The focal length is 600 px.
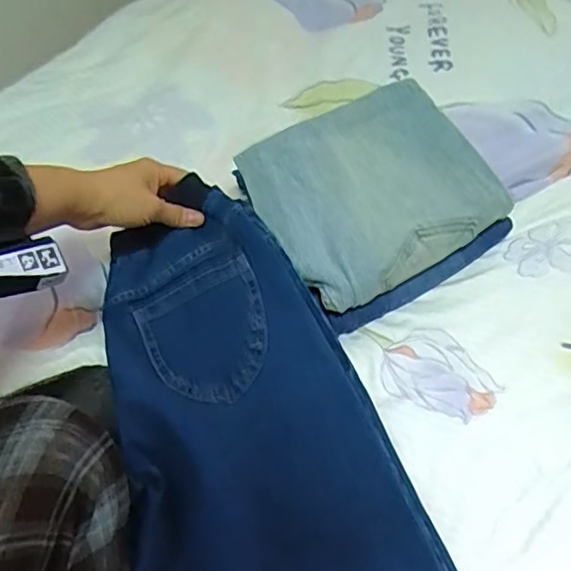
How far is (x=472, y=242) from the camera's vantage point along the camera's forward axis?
555 mm

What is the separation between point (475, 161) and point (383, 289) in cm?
15.6

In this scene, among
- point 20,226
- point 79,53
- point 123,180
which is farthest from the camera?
point 79,53

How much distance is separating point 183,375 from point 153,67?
0.495 metres

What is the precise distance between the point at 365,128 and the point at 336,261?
0.506 feet

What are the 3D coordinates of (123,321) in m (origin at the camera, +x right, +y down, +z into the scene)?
(-0.147, 0.032, 0.547)

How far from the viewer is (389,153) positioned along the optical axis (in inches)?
22.92

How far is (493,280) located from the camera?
0.553 meters

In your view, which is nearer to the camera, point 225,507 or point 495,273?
point 225,507

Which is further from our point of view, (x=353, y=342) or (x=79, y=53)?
(x=79, y=53)

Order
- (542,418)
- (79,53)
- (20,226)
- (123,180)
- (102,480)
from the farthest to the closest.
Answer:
(79,53) > (123,180) > (542,418) > (20,226) > (102,480)

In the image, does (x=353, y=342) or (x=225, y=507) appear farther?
(x=353, y=342)

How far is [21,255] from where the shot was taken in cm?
41.4

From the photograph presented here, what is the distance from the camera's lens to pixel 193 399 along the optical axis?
1.627ft

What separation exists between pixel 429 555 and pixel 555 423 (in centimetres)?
15.4

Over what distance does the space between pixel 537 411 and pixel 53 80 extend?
2.238 feet

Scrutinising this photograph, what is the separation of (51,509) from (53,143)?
54.9 centimetres

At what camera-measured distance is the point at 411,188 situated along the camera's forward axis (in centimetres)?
56.4

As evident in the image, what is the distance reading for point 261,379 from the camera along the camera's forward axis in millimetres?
492

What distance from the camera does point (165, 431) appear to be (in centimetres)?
47.2

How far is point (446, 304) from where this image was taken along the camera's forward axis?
54.3 cm

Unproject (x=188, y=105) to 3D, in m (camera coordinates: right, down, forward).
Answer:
(-0.120, -0.221, 0.741)

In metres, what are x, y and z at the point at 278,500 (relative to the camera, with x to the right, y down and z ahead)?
(-0.005, 0.155, 0.435)
